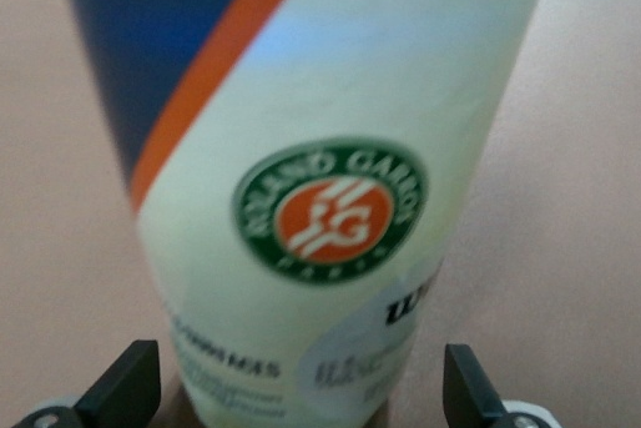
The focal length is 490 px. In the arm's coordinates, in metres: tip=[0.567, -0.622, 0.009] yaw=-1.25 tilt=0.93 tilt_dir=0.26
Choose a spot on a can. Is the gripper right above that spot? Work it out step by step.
Can: pixel (317, 161)
Going straight down, the gripper lands at: (302, 386)
Offset right in the image ≈ 0.000 m
Offset up in the image ≈ -0.034 m, ignoring height (the point only appears above the landing spot because of the viewpoint)
Image right, in the arm's axes = (cos(yaw), sin(yaw)) = (cos(-1.25), sin(-1.25)) = (0.315, -0.949)
Image up, in the arm's axes = (-sin(yaw), cos(yaw)) = (0.949, 0.315)
Move = offset right · image right + offset up · image up = 0.000 · (0.315, -0.949) + (-0.034) · (0.949, 0.315) = (-0.032, -0.011) m
Goal = tip + move = (0.567, -0.622) + (-0.032, -0.011) = (0.535, -0.633) m
Distance to move = √((-0.032)² + (-0.011)²) = 0.034 m
Lined up (within 0.02 m)? 0.034 ≥ 0.02, so no
